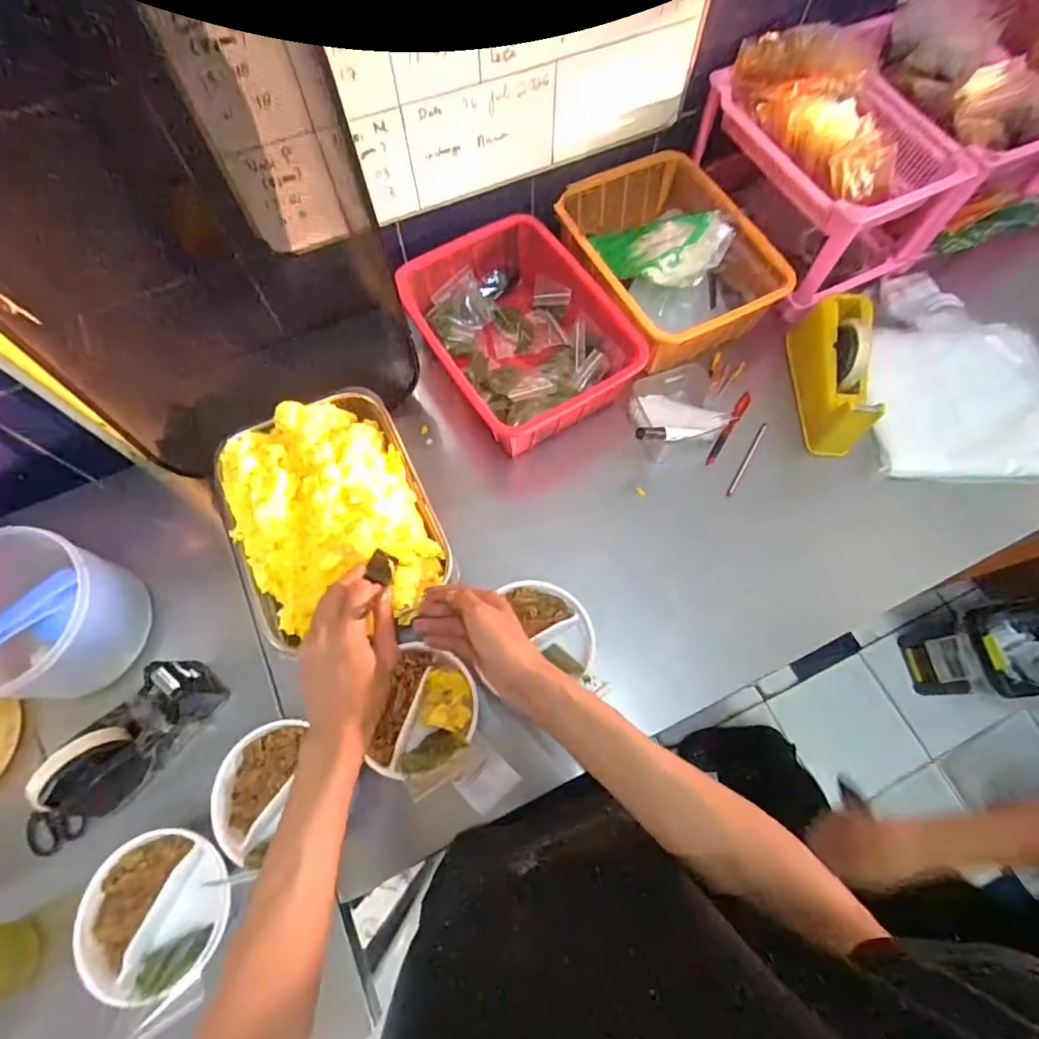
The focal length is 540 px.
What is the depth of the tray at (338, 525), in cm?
61.3
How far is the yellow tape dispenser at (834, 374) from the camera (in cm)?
72.0
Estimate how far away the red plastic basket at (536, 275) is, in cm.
74.0
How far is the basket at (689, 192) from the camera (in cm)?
76.6
